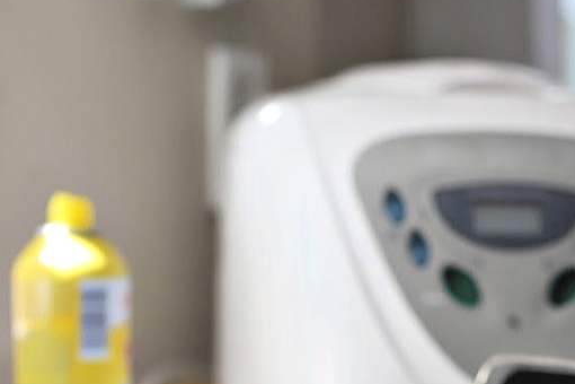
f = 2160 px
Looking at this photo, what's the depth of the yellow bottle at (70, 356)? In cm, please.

~134.2 cm

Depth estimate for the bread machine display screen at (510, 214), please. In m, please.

~1.344 m

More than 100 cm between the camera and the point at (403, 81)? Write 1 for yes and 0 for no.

1

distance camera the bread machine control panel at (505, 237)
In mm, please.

~1342 mm

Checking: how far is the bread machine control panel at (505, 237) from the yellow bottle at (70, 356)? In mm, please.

~280 mm

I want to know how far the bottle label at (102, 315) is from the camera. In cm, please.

~134.6 cm

